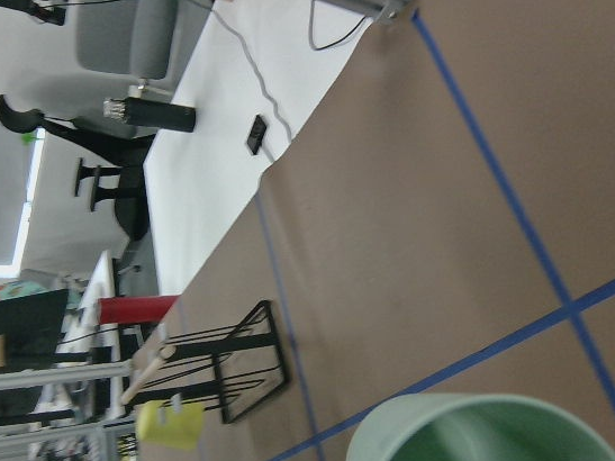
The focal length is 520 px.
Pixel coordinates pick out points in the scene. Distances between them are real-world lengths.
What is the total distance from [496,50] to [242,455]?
73.6cm

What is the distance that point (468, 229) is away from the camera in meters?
0.506

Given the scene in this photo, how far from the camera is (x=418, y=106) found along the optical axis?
22.33 inches

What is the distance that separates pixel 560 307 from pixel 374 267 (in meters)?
0.232

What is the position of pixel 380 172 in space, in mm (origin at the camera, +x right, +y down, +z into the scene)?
(87, -69, 615)

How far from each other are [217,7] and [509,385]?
118.0 centimetres

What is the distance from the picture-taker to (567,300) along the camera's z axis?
16.58 inches

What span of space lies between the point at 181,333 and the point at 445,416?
100.4 cm

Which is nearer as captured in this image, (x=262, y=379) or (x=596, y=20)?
(x=596, y=20)

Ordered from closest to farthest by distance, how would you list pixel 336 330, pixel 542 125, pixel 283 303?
pixel 542 125
pixel 336 330
pixel 283 303

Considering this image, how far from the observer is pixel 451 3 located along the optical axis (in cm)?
53.2

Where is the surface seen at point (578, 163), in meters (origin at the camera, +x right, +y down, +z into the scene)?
(0.219, -0.054, 0.417)

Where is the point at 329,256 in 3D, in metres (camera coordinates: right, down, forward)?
(0.030, 0.035, 0.696)

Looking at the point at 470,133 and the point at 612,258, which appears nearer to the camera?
the point at 612,258

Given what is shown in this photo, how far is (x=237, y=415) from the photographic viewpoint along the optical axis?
0.880m

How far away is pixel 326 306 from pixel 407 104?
283mm

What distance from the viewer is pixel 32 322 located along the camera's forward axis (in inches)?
81.97

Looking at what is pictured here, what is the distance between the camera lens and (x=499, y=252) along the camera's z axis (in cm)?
47.6

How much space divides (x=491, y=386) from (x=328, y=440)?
0.921ft

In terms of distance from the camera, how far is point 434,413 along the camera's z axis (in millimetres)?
163

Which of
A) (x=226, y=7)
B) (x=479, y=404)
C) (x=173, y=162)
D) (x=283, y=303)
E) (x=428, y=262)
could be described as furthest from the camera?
(x=173, y=162)

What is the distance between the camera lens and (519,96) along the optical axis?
463 millimetres

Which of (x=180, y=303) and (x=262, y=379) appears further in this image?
(x=180, y=303)
